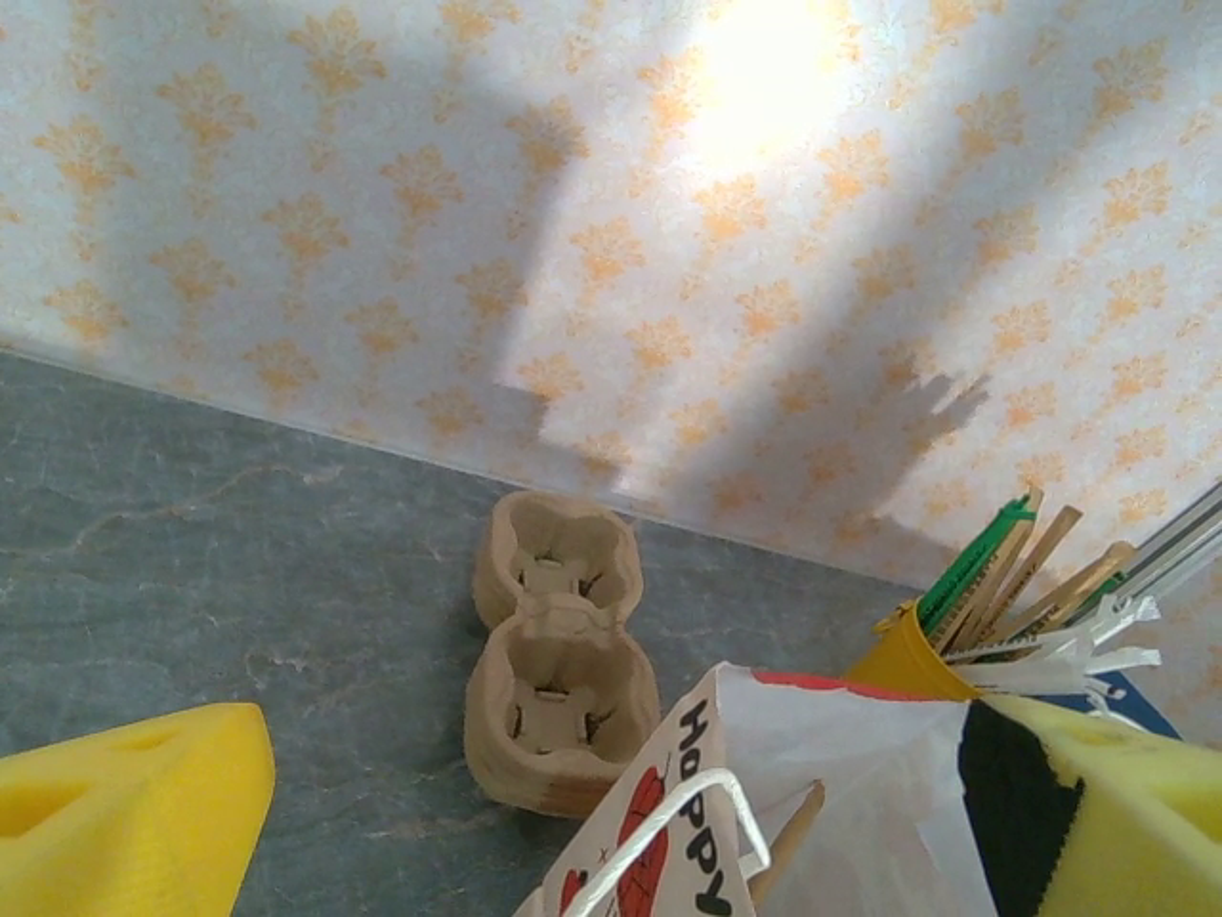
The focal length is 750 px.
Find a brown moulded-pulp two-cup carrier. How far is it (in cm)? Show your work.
Pixel: (562, 692)
Edge pixels: (483, 649), (648, 660)
Apparent size = sqrt((648 - 483)**2 + (660 - 649)**2) = 165 px
True size ~ 10.5 cm
Depth = focal length * true size / apparent size = 750 * 10.5 / 165 = 47.7 cm
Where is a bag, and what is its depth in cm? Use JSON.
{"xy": [684, 830], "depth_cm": 23.5}
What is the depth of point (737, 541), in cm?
76.3
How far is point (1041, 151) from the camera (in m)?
0.542
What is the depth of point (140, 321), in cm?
58.1
